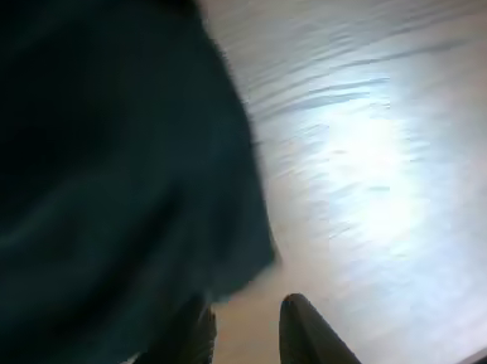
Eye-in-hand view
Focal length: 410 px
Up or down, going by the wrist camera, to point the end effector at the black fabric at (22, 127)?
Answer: up
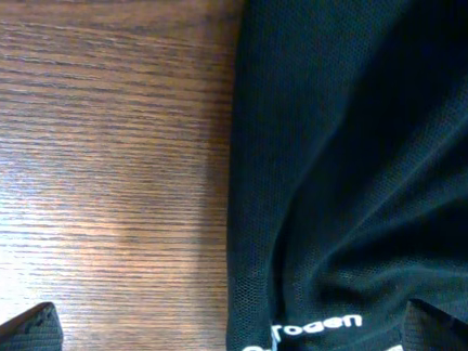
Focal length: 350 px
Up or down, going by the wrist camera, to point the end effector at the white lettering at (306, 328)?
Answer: down
